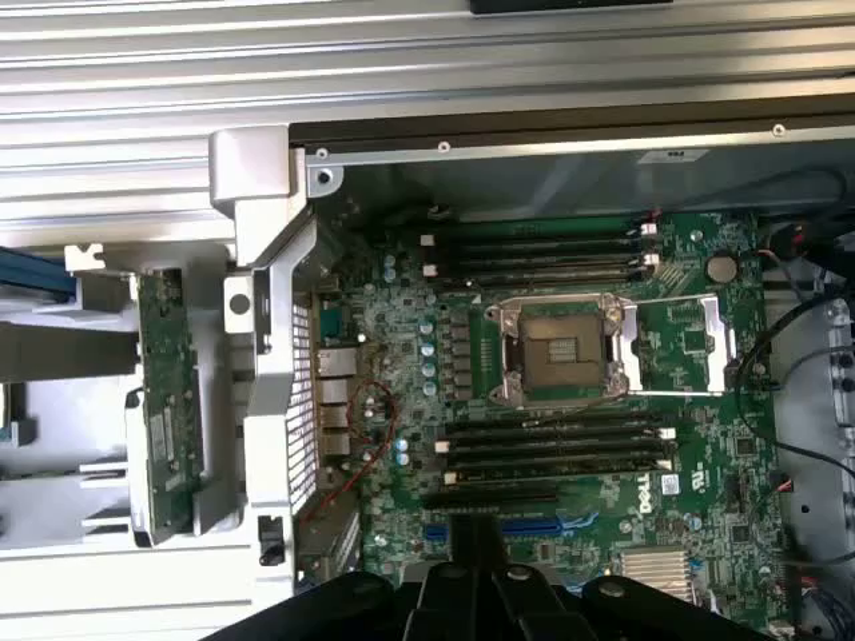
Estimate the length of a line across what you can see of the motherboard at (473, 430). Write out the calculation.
Actual size ~ 28.2 cm
Edges: (325, 436), (740, 420)
Apparent size = sqrt((740 - 325)**2 + (436 - 420)**2) = 415 px
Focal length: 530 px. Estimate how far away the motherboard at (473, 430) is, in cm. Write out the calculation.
Depth = focal length * actual size / apparent size = 530 * 28.2 / 415 = 36.0 cm
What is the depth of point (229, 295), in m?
0.23
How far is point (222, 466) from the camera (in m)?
0.37
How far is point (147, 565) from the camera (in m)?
0.37
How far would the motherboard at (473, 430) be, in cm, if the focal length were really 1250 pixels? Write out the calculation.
Depth = focal length * actual size / apparent size = 1250 * 28.2 / 415 = 84.9 cm
